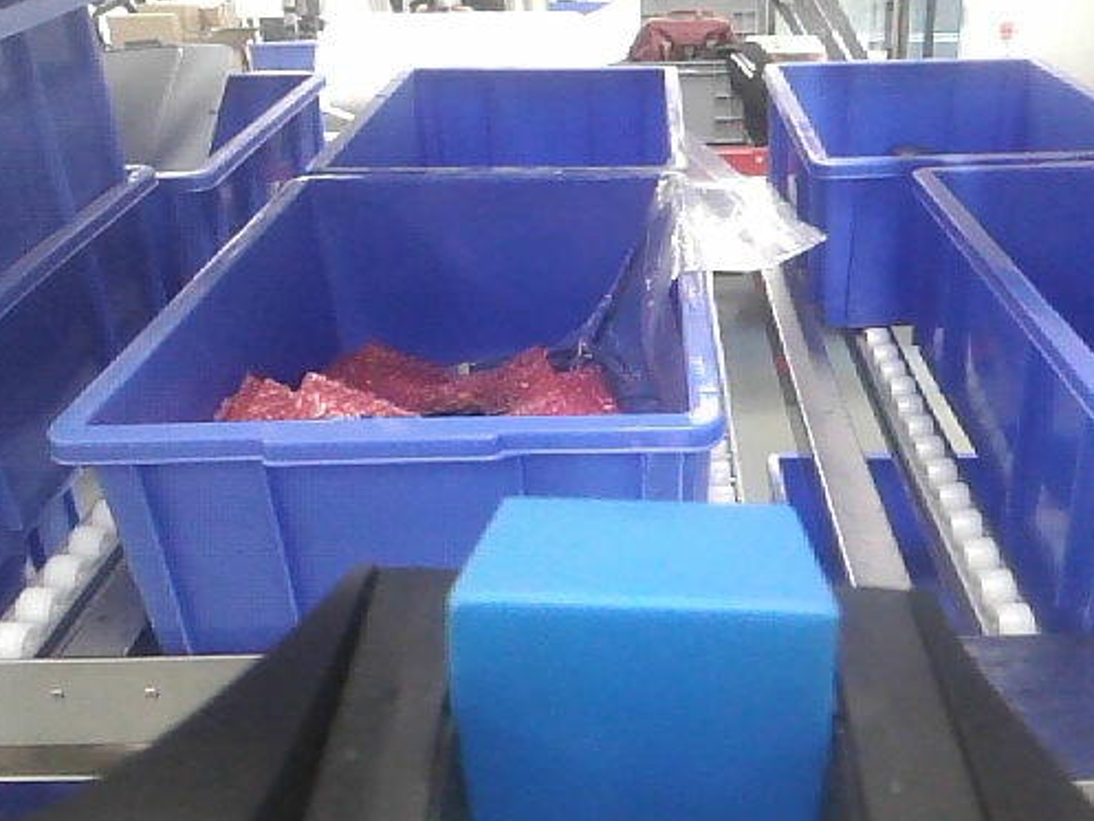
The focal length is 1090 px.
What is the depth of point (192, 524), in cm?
58.5
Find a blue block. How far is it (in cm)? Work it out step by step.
Pixel: (643, 646)
Edges: (458, 724), (830, 724)
Span in the image = 830 - 458 = 372 px
Actual span ≈ 3.2 cm
Distance from the camera = focal length × actual span / span in the image = 1090 × 3.2 / 372 = 9.4 cm
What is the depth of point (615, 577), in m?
0.093
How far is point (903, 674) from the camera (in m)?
0.098
